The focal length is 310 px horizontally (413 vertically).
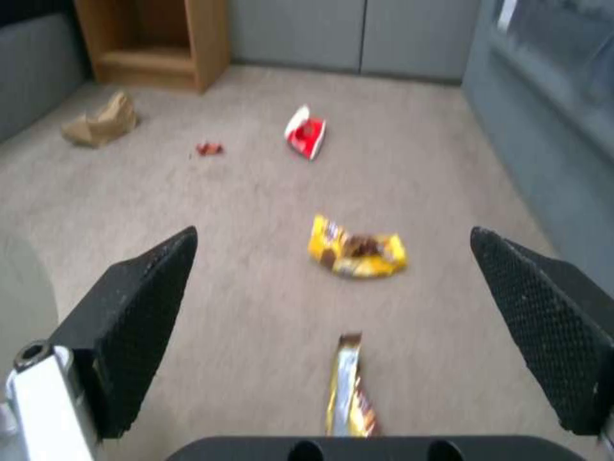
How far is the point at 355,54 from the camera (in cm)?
115.8

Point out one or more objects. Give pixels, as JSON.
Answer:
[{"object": "long wrapper", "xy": [349, 390]}]

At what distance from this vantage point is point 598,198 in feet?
1.560

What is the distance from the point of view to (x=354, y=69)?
1182 mm

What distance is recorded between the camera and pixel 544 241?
565 mm

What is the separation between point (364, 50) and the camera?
115.3cm

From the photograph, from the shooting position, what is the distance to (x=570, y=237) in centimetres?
50.8

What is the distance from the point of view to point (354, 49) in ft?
3.782
